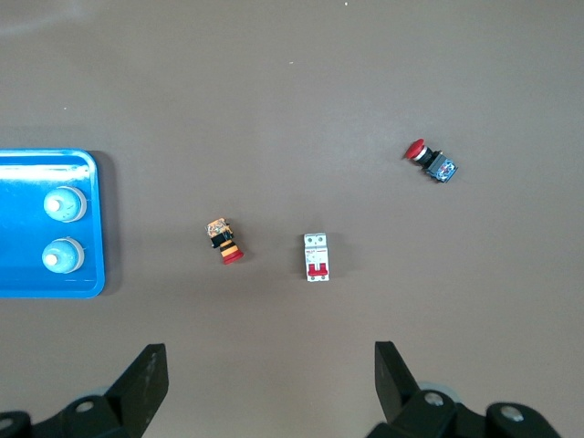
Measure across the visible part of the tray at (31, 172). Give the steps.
Actual size ≈ 26.4 cm
Edge pixels: (52, 149), (52, 297)
Size in pixels = 297 - 149 = 148 px
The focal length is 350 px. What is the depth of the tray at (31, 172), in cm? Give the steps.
Depth = focal length × actual size / size in pixels = 350 × 26.4 / 148 = 62.4 cm
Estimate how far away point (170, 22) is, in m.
0.590
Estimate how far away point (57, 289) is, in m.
0.633
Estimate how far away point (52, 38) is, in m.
0.603
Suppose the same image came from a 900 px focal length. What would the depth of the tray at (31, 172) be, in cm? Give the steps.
Depth = focal length × actual size / size in pixels = 900 × 26.4 / 148 = 160.5 cm
